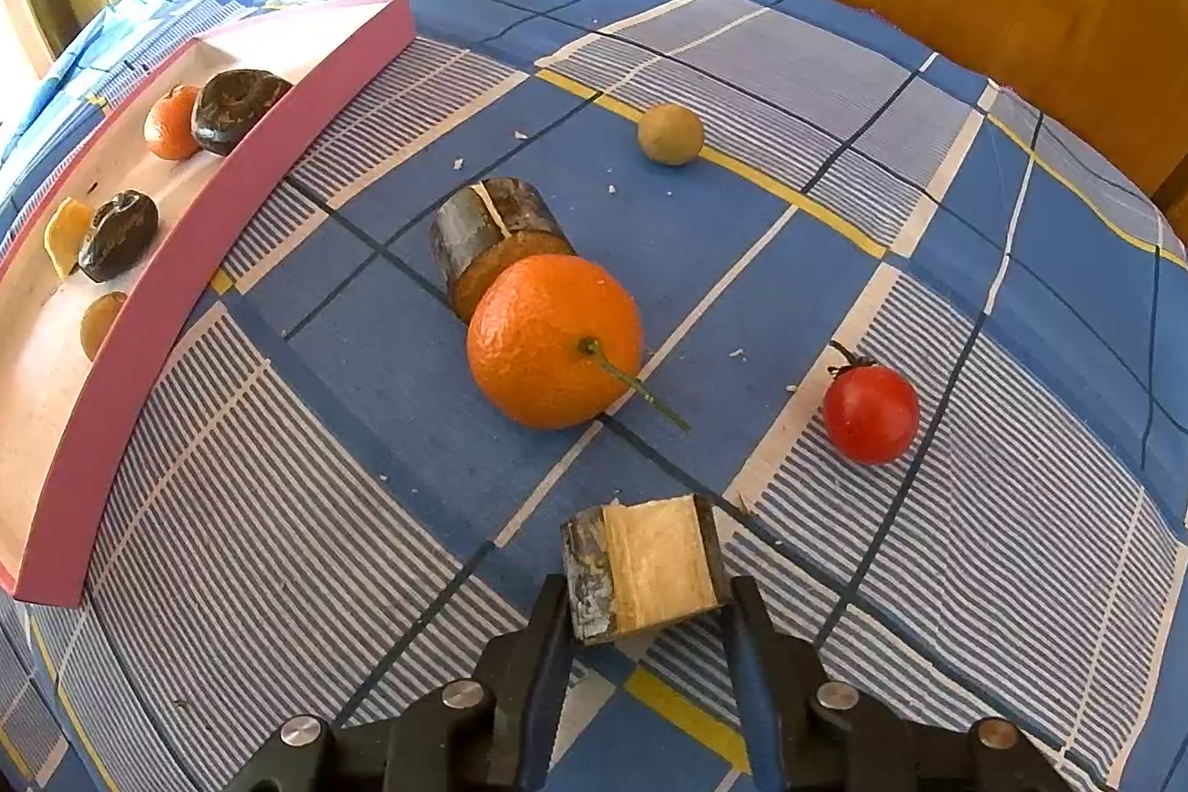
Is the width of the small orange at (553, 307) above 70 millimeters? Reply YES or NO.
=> NO
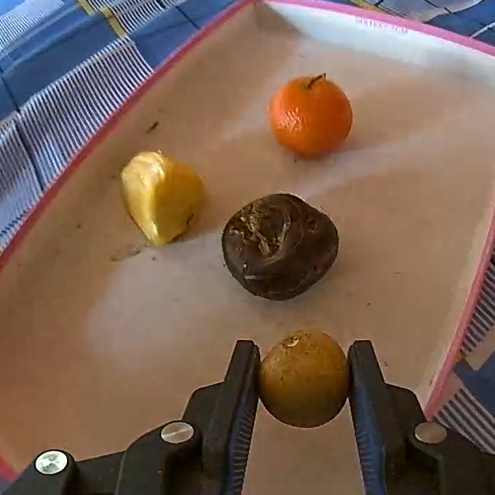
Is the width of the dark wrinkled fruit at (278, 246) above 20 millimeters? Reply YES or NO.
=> YES
